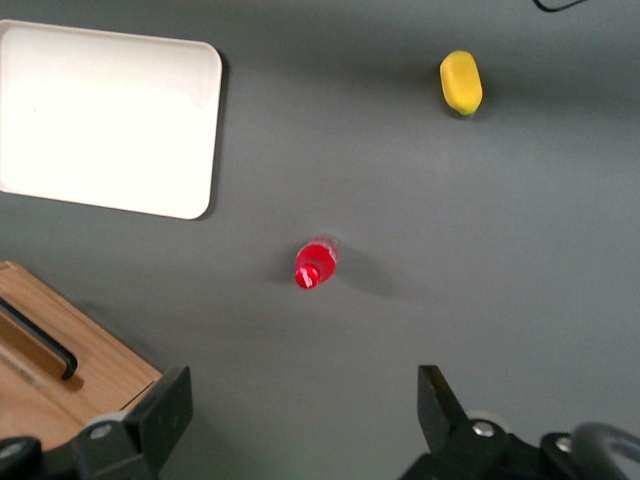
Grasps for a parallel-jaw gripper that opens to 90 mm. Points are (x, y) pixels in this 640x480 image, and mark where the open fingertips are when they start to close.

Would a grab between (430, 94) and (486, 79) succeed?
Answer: Yes

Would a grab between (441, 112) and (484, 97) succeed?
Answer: Yes

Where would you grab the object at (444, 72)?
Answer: [[438, 102], [479, 69]]

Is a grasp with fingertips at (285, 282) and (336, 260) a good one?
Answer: Yes

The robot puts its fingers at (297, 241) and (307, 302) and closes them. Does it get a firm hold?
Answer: Yes

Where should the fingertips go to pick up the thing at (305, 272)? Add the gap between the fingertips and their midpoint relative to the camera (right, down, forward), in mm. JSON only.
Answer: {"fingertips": [[303, 242], [321, 298]], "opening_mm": 70, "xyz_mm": [-14, 35, 454]}

